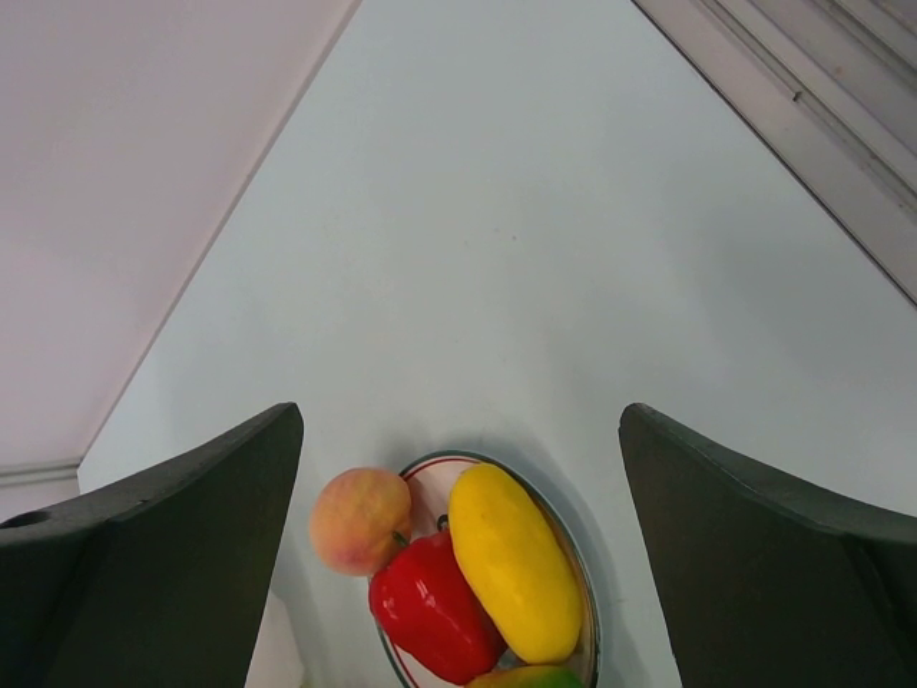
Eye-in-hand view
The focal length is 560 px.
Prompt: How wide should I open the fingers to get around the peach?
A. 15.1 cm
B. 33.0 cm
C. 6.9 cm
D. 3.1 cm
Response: C

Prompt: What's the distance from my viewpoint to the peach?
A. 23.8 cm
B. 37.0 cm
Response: B

